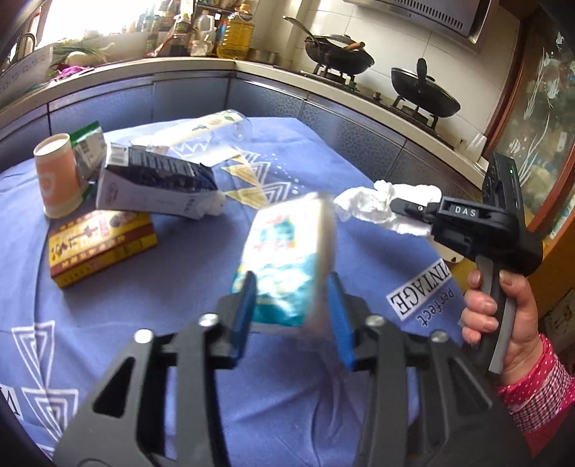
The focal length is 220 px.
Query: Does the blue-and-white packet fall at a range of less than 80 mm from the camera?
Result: No
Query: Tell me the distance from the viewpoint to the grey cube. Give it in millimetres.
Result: I can't answer that: there isn't a grey cube in the photo.
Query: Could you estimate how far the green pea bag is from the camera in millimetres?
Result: The camera can't see the green pea bag from here.
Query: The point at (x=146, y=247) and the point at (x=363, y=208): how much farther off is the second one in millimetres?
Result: 73 mm
